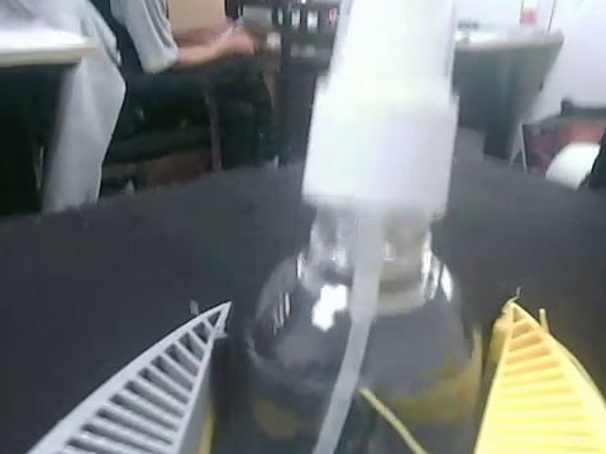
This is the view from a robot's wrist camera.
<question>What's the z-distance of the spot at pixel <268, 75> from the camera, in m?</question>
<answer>1.95</answer>
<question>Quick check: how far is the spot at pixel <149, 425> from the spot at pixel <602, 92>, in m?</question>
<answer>2.27</answer>
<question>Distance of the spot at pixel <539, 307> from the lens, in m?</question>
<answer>0.28</answer>
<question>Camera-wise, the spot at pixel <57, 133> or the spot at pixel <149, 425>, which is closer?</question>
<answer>spot at pixel <149, 425></answer>
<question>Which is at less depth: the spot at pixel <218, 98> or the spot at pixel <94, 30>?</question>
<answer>spot at pixel <94, 30></answer>
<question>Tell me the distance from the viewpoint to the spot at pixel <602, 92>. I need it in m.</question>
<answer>2.03</answer>
